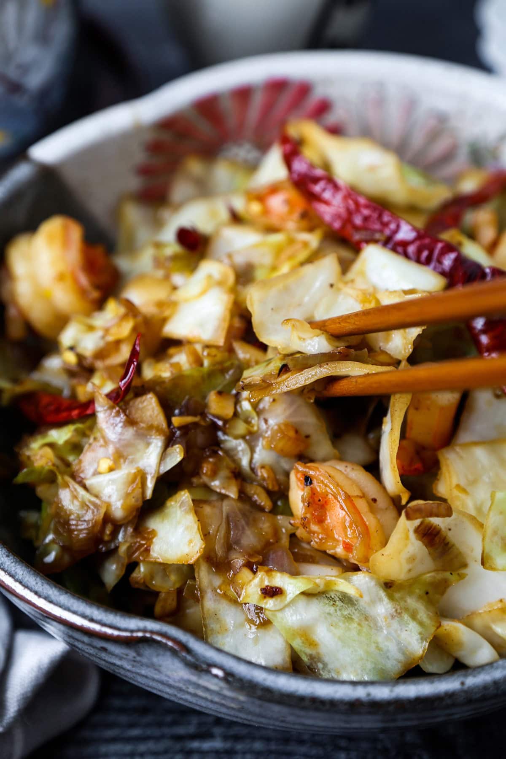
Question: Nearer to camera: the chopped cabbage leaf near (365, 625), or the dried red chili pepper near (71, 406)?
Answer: chopped cabbage leaf

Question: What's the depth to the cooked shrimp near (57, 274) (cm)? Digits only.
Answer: 34.0

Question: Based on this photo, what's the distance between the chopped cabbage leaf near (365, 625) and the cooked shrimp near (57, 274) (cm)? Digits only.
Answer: 15.3

